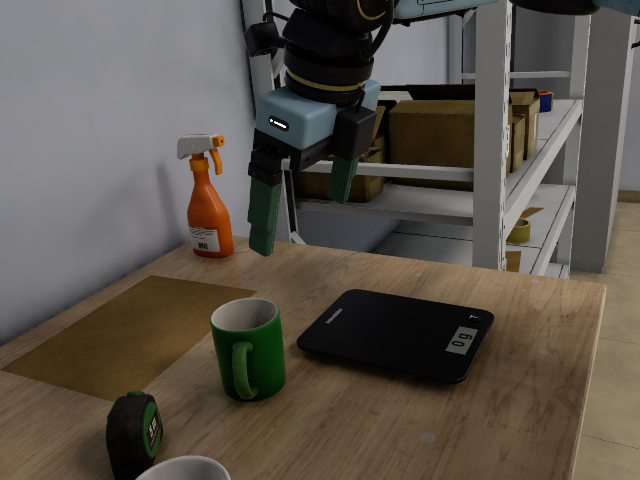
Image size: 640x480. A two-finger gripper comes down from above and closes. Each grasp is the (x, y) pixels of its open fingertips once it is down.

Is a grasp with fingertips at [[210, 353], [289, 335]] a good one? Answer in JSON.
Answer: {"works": true}

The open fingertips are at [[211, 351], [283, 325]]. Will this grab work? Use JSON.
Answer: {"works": true}

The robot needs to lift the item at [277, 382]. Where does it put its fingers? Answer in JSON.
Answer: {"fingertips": [[214, 355], [287, 329]]}

